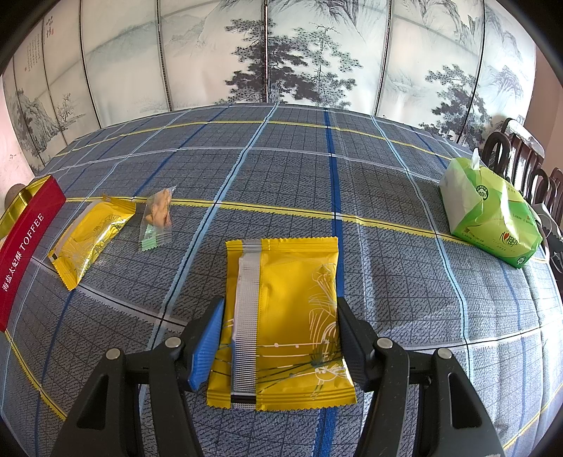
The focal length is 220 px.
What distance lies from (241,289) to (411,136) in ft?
1.42

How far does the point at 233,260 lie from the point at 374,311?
3.62 inches

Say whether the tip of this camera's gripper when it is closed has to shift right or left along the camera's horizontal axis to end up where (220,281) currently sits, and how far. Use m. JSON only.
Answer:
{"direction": "left", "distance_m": 0.038}

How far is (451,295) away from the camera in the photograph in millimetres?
123

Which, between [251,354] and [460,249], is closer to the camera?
[251,354]

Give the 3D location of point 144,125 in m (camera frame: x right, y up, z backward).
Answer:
(-0.303, 0.268, -0.370)

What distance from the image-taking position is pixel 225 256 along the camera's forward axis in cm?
14.7

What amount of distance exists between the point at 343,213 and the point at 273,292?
0.333 ft

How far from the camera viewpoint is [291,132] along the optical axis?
11.35 inches

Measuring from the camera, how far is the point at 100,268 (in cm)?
13.6

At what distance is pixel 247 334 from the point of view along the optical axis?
0.314 ft

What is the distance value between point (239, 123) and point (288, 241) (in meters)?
0.28

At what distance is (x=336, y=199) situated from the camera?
0.19m

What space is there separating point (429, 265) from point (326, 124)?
283 millimetres

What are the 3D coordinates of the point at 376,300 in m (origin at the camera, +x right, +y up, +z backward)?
(0.064, -0.036, -0.125)

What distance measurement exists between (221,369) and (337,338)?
0.06 metres

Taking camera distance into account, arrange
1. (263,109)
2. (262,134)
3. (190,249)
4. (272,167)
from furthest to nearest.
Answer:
(263,109), (262,134), (272,167), (190,249)

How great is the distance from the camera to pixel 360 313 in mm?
120

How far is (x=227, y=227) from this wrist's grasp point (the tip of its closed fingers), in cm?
7.2

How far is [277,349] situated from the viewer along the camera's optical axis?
9.1 centimetres

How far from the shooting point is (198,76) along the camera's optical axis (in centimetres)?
68.6

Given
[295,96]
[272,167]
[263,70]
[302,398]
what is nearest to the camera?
[302,398]

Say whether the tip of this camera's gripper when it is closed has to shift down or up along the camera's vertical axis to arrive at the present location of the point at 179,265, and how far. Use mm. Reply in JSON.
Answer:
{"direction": "up", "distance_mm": 21}

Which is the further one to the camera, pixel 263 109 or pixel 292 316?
pixel 263 109

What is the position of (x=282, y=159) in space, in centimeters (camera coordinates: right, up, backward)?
(0.6, 9.5, -23.3)

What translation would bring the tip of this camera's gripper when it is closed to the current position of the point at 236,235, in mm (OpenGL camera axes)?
(-32, 42, -30)
